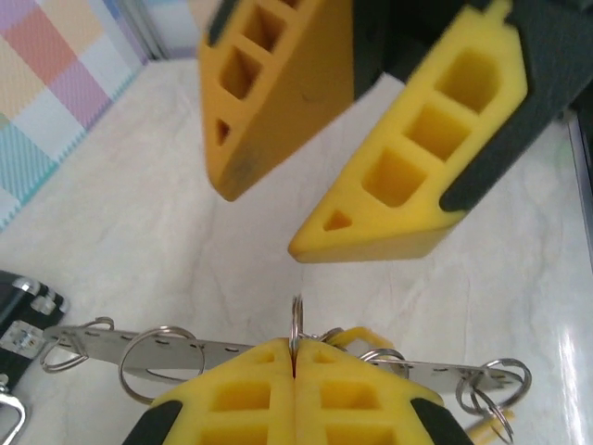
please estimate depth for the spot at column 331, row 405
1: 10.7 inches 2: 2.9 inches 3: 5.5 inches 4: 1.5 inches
2
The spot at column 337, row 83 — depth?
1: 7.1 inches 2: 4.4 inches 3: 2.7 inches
2
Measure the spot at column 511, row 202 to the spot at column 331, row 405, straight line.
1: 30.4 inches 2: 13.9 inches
2
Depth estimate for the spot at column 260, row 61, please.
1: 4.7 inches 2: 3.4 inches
2
